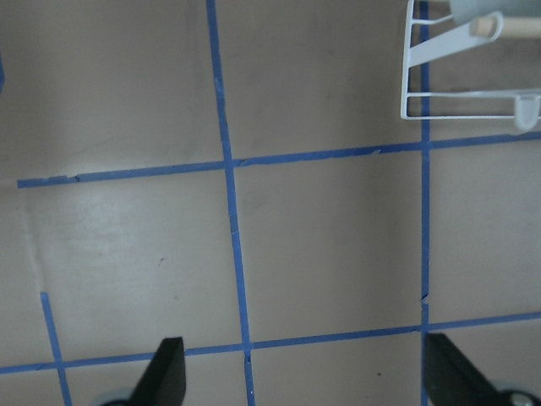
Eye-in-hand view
Query: What's the z-distance of point (199,367) from the camera?
Result: 52.6 centimetres
Query: Find the distance between point (5,351) and the camera.
Result: 50.9 centimetres
Query: What depth would a depth sensor at the camera report for point (42,199)?
Result: 47.0 centimetres
